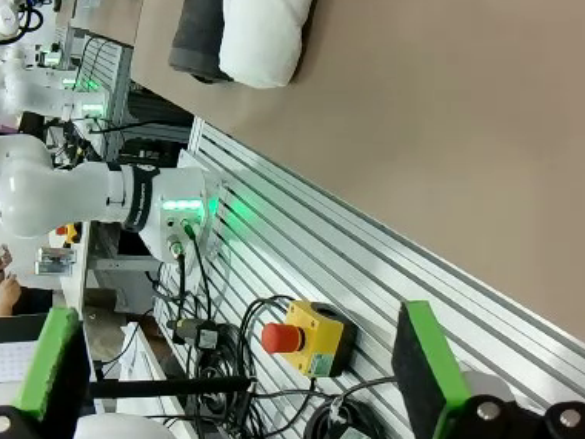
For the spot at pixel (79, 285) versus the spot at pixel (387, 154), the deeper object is the spot at pixel (79, 285).
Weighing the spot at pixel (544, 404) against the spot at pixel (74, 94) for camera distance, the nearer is the spot at pixel (544, 404).
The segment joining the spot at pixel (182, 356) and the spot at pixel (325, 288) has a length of 19.1 inches.
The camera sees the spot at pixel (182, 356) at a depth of 43.5 inches.
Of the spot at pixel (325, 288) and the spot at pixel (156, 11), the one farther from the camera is the spot at pixel (156, 11).
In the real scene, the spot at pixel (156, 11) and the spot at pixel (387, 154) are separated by 29.4 inches, point to point.
